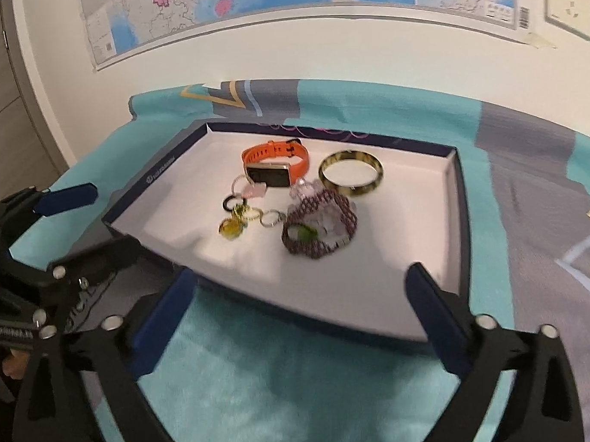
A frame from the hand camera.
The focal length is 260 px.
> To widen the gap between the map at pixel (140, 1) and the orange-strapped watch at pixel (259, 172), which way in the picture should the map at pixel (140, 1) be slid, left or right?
Left.
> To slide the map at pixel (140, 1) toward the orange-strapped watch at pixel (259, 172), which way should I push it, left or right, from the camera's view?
Right.
